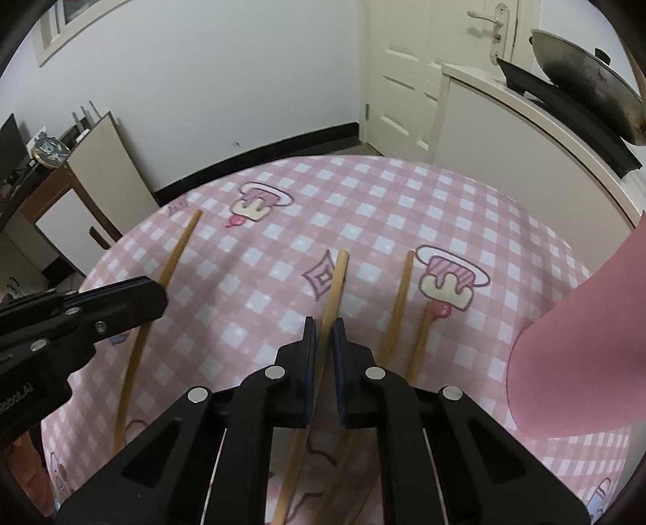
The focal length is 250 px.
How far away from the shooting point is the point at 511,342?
0.374 ft

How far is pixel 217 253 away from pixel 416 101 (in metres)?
1.198

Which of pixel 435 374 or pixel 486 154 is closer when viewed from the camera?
pixel 435 374

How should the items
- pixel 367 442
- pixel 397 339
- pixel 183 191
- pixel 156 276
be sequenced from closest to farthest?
1. pixel 367 442
2. pixel 397 339
3. pixel 156 276
4. pixel 183 191

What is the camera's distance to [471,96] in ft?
0.896

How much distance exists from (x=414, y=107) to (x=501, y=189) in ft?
3.046

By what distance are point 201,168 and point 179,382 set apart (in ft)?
4.820

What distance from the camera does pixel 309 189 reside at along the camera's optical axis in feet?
0.640

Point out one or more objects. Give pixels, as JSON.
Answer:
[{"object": "pink holder", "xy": [582, 347]}, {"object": "cabinet", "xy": [72, 210]}]

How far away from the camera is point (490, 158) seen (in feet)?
0.991

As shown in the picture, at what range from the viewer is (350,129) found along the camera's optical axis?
4.847ft

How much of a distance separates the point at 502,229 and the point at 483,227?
2.0 centimetres

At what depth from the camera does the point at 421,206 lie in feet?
0.585

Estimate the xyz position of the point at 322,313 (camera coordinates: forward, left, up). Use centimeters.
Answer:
(13.6, 0.0, -2.7)

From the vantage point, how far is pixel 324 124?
55.33 inches

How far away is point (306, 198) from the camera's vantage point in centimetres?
18.9

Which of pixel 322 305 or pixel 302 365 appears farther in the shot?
pixel 322 305

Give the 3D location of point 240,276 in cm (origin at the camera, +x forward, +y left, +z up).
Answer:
(15.3, 5.1, -0.8)
